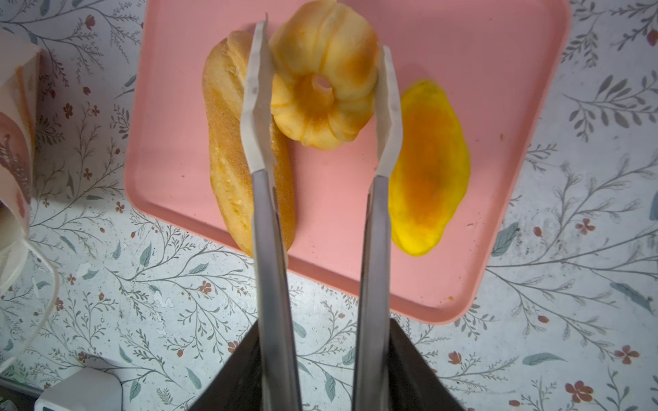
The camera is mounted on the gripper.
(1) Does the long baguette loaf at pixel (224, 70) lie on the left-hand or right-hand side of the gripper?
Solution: Left
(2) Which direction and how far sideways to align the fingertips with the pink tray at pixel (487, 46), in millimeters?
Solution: Right 134 mm
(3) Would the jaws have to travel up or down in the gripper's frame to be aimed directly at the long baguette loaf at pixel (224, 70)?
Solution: Up
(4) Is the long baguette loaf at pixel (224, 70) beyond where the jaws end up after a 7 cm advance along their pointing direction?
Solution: Yes
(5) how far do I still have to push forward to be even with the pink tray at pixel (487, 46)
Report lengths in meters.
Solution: 0.157 m
